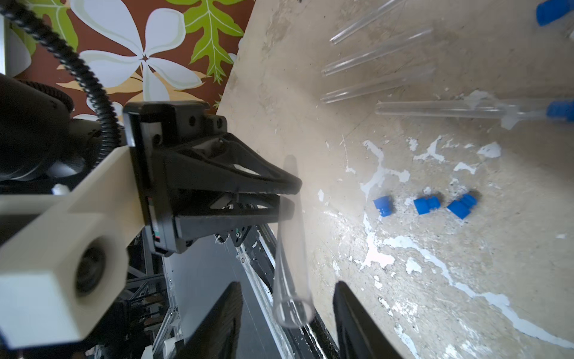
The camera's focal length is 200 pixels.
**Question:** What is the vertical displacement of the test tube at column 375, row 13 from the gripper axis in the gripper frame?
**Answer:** 15.4 cm up.

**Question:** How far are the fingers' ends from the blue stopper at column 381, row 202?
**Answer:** 18.2 cm.

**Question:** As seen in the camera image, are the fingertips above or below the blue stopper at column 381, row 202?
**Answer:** Below.

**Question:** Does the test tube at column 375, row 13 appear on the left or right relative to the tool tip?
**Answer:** Right.

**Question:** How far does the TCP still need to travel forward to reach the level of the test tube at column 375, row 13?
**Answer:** 27.6 cm.

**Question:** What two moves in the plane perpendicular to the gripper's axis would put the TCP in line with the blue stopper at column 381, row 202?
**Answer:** 11.1 cm right / 4.1 cm down.

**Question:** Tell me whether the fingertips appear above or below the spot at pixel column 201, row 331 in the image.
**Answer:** Above.

